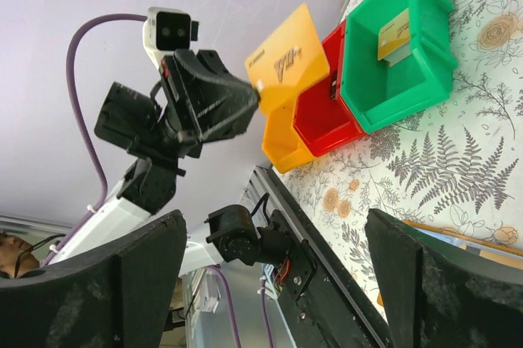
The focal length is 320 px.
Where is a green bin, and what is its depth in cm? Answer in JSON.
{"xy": [380, 85], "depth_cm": 45.3}
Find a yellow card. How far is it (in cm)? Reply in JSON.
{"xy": [286, 65], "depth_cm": 24.7}
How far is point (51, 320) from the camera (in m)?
0.062
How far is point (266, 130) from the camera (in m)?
0.633
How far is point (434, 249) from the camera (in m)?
0.093
